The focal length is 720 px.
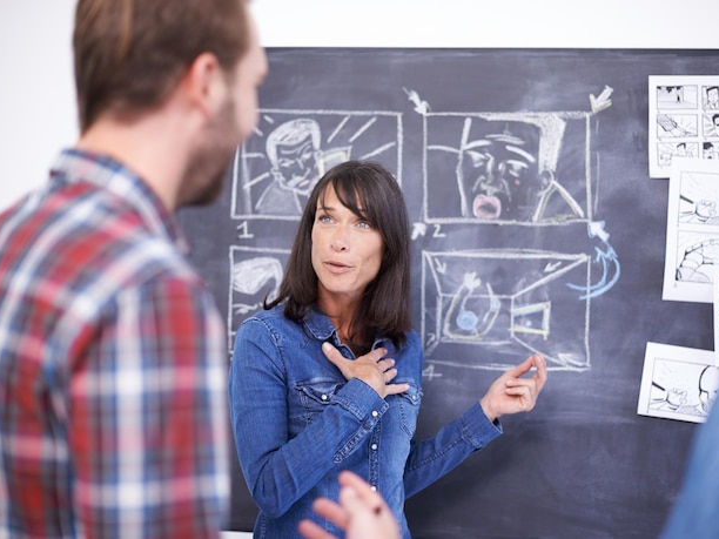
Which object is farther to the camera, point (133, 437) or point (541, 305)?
point (541, 305)

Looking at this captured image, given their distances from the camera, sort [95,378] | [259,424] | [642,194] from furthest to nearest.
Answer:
1. [642,194]
2. [259,424]
3. [95,378]

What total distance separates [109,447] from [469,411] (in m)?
1.33

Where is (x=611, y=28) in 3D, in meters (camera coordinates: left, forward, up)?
(-0.70, 2.02, 0.67)

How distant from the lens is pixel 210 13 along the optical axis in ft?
2.41

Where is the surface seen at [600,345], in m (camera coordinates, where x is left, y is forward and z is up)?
(-0.66, 1.99, -0.21)

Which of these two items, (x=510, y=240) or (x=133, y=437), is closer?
(x=133, y=437)

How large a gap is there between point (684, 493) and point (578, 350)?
4.51ft

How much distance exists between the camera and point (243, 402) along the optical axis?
151 centimetres

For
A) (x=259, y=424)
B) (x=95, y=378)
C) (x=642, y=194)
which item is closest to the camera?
(x=95, y=378)

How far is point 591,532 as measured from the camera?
1977 mm

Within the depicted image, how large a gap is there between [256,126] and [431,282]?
2.26ft

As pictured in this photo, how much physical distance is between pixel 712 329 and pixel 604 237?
38cm

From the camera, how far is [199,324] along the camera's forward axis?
64 centimetres

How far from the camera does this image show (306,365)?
1.60 metres

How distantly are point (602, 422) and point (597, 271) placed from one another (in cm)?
41

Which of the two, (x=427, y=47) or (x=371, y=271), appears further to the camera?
(x=427, y=47)

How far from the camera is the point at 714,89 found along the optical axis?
6.48ft

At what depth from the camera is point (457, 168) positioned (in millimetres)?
2043

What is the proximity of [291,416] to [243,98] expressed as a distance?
36.4 inches

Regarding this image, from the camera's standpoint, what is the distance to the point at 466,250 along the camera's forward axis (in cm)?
203

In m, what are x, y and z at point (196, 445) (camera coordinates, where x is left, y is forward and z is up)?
(0.14, 0.63, -0.15)

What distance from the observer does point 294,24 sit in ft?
7.00
